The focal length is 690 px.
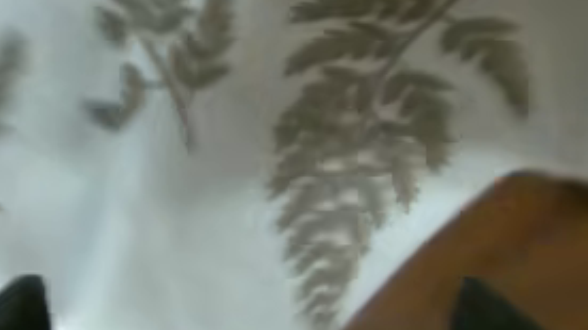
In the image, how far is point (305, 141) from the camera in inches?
6.91

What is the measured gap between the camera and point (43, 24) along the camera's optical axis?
18.9cm

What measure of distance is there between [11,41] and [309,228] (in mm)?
100

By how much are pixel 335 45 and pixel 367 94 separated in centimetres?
1.5

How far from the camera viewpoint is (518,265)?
174 millimetres

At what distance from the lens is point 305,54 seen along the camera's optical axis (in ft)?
0.574

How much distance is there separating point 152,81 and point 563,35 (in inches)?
4.08

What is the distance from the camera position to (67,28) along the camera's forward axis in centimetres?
18.8

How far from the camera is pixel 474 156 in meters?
0.169

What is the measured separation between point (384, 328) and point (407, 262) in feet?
0.057

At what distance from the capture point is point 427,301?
0.177 m

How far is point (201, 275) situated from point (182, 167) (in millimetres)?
28

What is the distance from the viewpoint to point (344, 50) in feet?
0.567

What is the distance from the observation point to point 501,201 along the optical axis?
0.571 ft

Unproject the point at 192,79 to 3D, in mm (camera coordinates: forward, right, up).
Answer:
(180, -27, 23)

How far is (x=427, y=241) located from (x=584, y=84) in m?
0.053

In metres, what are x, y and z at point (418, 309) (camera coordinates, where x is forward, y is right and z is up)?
(0.178, 0.030, -0.035)

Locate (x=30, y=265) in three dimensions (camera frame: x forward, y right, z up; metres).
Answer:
(0.187, -0.071, -0.027)
